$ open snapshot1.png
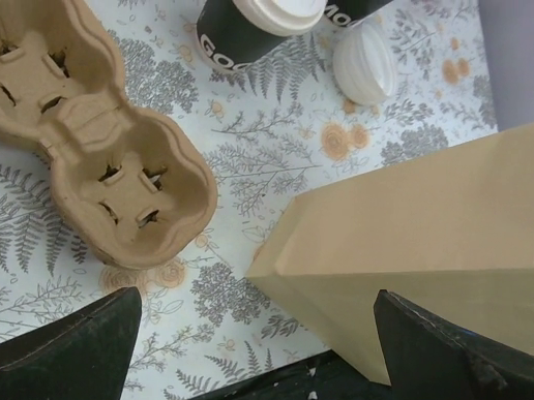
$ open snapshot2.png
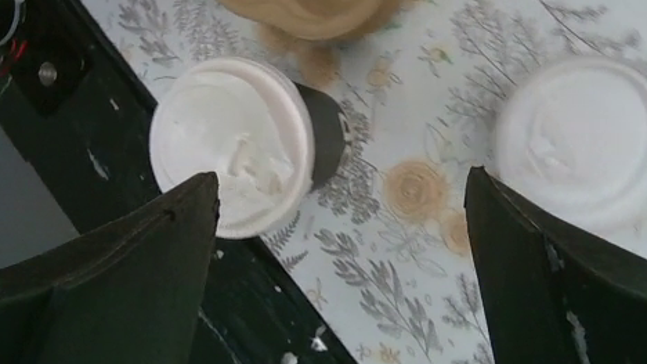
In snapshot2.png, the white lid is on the right.
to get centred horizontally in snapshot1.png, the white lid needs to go left.
